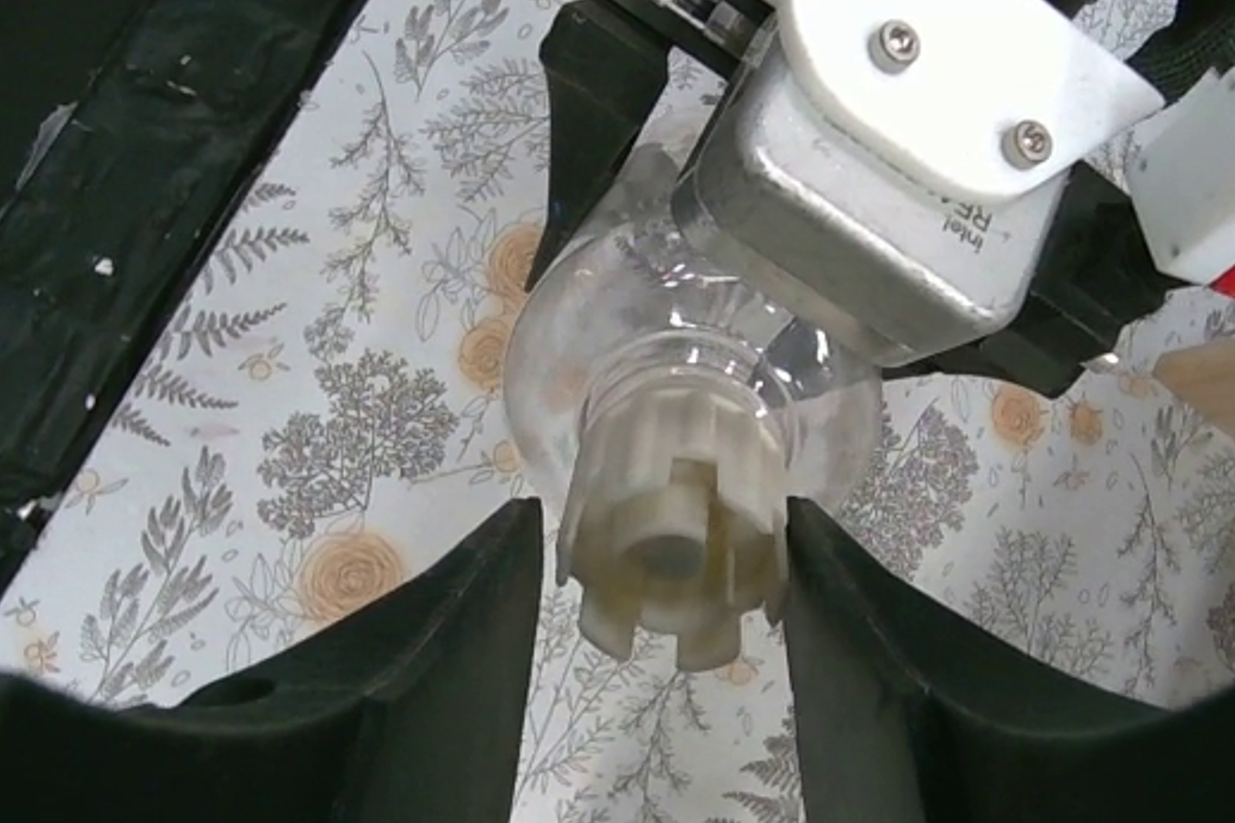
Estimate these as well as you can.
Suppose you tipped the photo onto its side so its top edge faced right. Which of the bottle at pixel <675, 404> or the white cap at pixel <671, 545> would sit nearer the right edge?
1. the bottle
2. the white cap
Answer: 1
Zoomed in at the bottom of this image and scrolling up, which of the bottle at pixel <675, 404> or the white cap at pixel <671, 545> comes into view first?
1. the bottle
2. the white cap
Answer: 2
